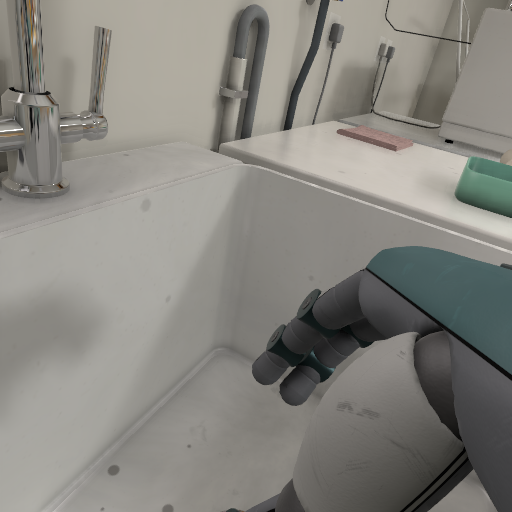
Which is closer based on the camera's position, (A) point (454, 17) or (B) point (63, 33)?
(B) point (63, 33)

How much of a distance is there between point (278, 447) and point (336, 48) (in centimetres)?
97.5

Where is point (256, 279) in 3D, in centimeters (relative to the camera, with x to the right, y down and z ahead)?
(0.1, 3.6, 61.3)

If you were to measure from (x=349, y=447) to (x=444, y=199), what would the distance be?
24.66 inches

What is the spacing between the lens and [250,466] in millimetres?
504

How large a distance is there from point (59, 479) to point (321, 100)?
102.9 centimetres

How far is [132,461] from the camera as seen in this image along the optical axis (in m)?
0.481

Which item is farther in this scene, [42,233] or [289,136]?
[289,136]

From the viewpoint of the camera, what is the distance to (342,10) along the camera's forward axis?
100.4 cm

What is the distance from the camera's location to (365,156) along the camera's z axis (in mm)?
803

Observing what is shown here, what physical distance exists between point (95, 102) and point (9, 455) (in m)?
0.326

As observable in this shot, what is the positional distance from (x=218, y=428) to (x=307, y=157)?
0.456m

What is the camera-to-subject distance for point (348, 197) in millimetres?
513

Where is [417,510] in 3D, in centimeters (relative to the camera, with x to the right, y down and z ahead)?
(3.1, 4.9, 7.9)

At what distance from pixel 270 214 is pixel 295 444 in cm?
31.5

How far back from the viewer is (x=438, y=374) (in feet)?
0.249

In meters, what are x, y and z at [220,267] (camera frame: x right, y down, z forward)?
(-0.052, 0.017, 0.597)

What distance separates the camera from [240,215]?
1.913 feet

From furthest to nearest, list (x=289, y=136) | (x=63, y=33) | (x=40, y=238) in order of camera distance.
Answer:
(x=289, y=136) → (x=63, y=33) → (x=40, y=238)

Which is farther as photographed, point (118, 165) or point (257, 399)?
point (257, 399)

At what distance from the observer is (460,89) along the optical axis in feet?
3.648

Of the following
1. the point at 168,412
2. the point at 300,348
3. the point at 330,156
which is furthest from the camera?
the point at 330,156

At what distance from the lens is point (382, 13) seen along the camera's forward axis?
1.298 m
